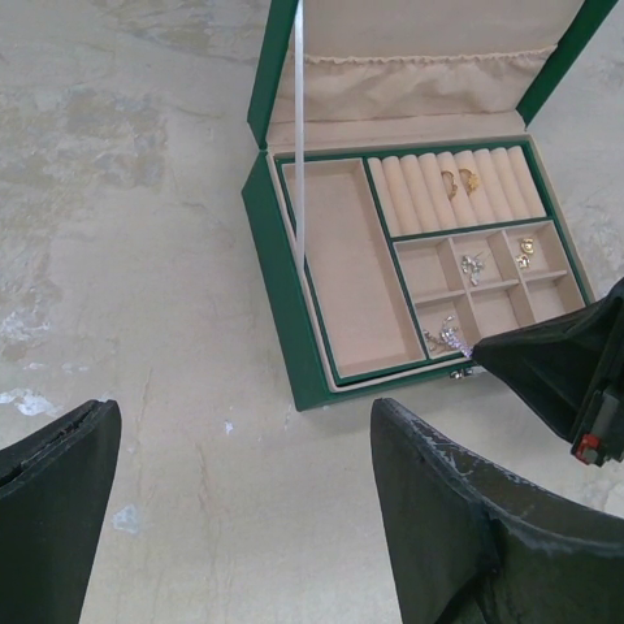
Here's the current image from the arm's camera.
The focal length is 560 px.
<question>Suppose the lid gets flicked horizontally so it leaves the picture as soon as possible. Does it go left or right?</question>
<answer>Right.</answer>
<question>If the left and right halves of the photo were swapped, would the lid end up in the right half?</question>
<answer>No.</answer>
